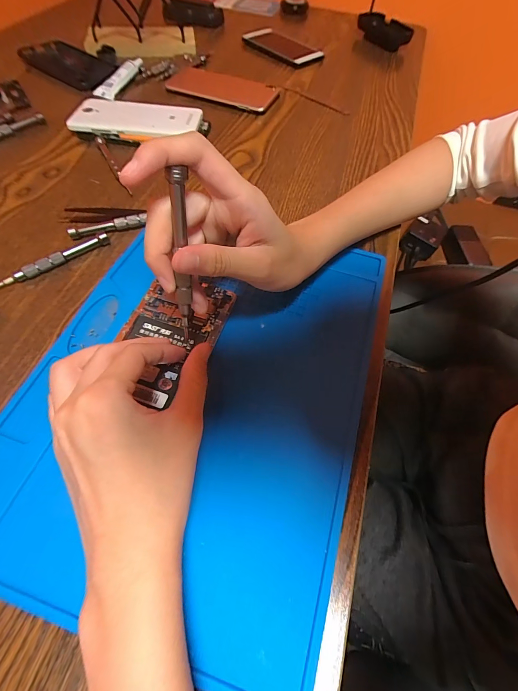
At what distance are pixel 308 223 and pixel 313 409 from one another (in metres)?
0.144

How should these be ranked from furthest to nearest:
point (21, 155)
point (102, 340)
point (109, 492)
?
point (21, 155) → point (102, 340) → point (109, 492)

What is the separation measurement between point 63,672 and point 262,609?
99 mm

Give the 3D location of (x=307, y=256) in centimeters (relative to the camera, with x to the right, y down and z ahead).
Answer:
(3.5, -6.5, 23.3)

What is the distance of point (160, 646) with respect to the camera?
127 mm

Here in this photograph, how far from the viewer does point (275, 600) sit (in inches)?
6.80

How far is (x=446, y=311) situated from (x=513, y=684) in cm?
45.5

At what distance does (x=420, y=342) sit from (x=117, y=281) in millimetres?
519

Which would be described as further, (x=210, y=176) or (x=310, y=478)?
(x=310, y=478)

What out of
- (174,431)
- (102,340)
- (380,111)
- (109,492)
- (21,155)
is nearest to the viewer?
(109,492)

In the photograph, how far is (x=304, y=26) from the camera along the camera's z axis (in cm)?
64.4

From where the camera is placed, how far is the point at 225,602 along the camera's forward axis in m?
0.170

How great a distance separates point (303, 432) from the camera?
21.9 cm

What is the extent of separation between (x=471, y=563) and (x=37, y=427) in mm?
395

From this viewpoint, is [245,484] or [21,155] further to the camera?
[21,155]

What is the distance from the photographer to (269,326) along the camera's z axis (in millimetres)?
259

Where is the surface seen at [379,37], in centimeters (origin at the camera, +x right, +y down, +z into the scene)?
(22.9, -58.6, 60.8)

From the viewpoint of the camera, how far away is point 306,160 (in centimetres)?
38.6

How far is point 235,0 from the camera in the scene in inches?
25.48

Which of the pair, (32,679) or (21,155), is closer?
(32,679)

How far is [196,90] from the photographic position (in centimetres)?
45.1

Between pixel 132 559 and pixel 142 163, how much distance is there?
0.575 feet

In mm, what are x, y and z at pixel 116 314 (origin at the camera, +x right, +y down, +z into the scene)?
(-114, -24, 255)
